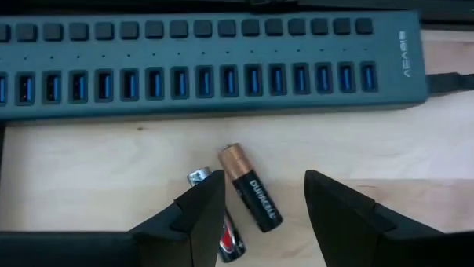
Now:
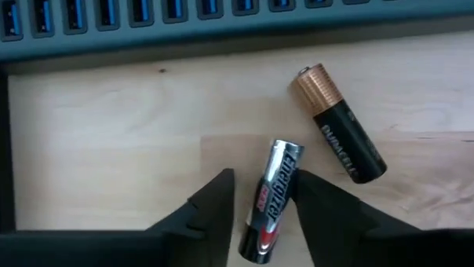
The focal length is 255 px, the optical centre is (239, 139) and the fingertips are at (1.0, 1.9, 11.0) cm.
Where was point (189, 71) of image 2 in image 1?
[161, 130]
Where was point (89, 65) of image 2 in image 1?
[80, 122]
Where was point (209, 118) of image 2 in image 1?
[175, 166]
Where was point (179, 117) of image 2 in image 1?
[151, 164]
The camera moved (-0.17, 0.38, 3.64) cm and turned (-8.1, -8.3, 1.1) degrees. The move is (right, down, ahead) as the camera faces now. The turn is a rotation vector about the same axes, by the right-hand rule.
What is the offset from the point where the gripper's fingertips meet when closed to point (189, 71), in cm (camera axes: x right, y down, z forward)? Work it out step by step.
In image 1: (161, 130)
Lens distortion: small
With the camera's turn undone = (161, 130) rotated by (8.1, 8.3, -1.1) degrees = (199, 95)
Disparity in y = 95 − 71 = 24 px
Pixels from centre = 95 − 139 = -44 px
Depth = (focal length × move down − pixels from centre × move ahead) / disparity = (255 × 0.38 − (-44) × 3.64) / 24 = (96.9 − (-160.16)) / 24 = 257.06 / 24 = 10.7 cm
Right of the camera = (x − centre x) × depth / focal length = (189 − 239) × 10.7 / 255 = -2.1 cm
Down from the camera = (y − centre y) × depth / focal length = (71 − 139) × 10.7 / 255 = -2.9 cm
From the fingertips = (right, down, depth) − fingertips = (-2.1, -2.9, 10.7) − (1.0, 1.9, 11.0) = (-3.1, -4.8, -0.3) cm
Between the fingers? no
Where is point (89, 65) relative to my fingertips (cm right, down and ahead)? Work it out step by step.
In image 1: (80, 122)
Lens distortion: small
With the camera's turn undone = (80, 122) rotated by (8.1, 8.3, -1.1) degrees = (125, 90)
Disparity in x = 125 − 89 = 36 px
Pixels from centre = 125 − 239 = -114 px
Depth = (focal length × move right − pixels from centre × move ahead) / disparity = (255 × (-0.17) − (-114) × 3.64) / 36 = (-43.35 − (-414.96)) / 36 = 371.61 / 36 = 10.3 cm
Right of the camera = (x − centre x) × depth / focal length = (89 − 239) × 10.3 / 255 = -6.1 cm
Down from the camera = (y − centre y) × depth / focal length = (65 − 139) × 10.3 / 255 = -3.0 cm
From the fingertips = (right, down, depth) − fingertips = (-6.1, -3.0, 10.3) − (1.0, 1.9, 11.0) = (-7.1, -4.9, -0.7) cm
Between the fingers? no
